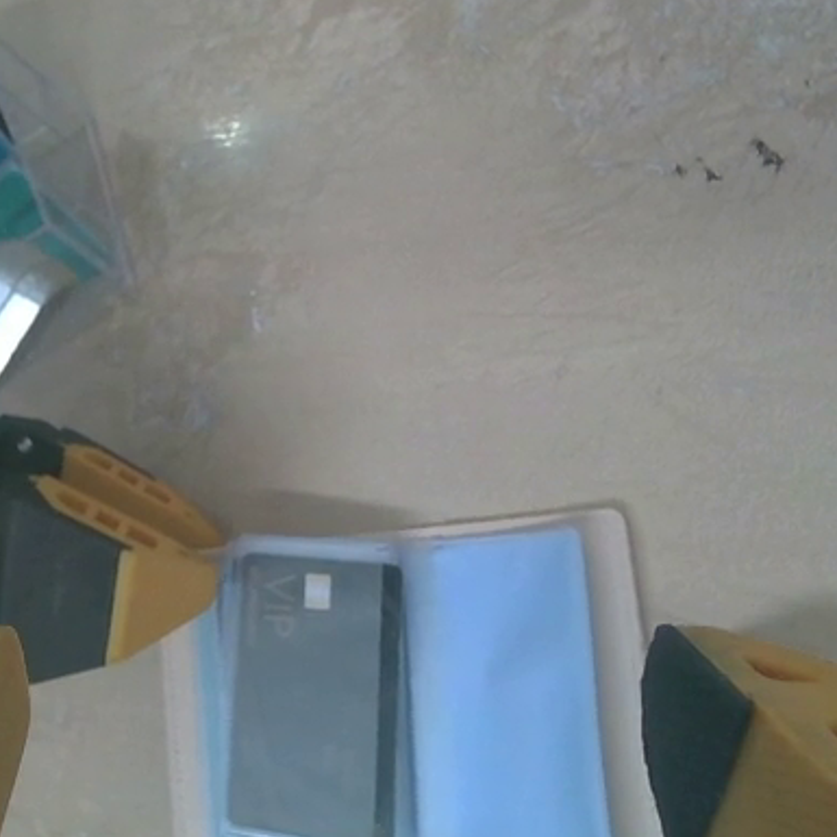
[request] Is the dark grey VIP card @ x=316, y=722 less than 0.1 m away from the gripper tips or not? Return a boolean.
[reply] False
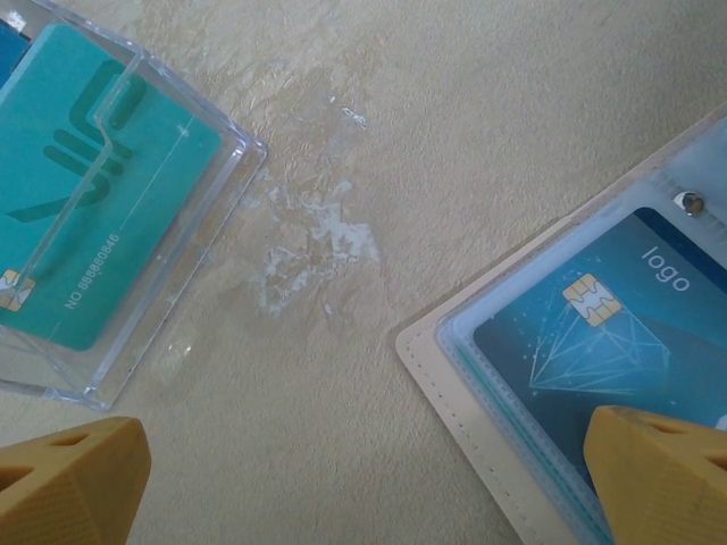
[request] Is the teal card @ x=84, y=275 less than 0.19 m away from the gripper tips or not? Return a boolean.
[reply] True
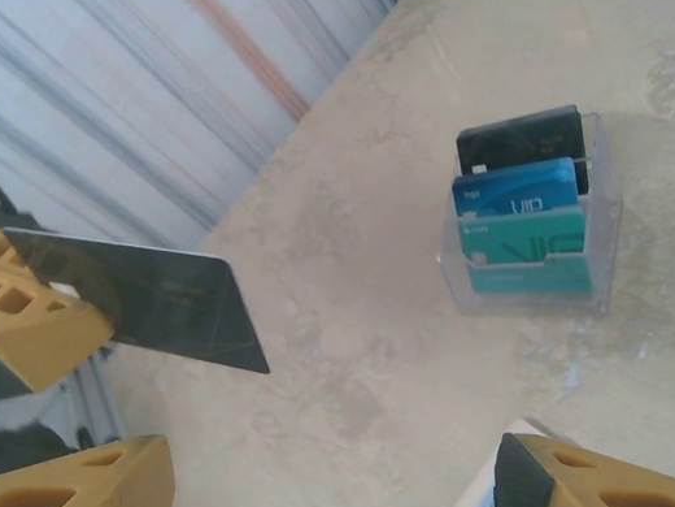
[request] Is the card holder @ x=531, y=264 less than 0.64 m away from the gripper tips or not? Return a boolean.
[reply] True
